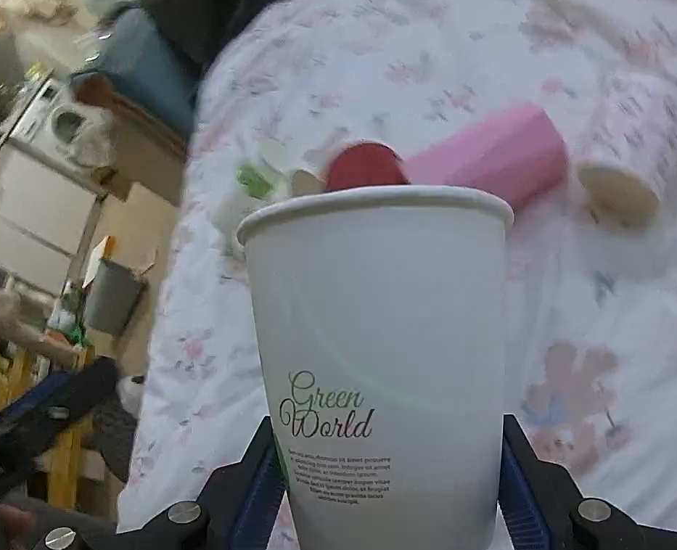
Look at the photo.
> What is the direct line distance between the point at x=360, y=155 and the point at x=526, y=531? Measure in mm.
About 265 mm
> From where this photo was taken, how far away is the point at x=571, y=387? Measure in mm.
About 199 mm
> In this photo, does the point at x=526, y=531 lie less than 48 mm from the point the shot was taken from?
No
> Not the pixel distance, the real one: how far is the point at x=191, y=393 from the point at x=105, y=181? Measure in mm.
About 945 mm
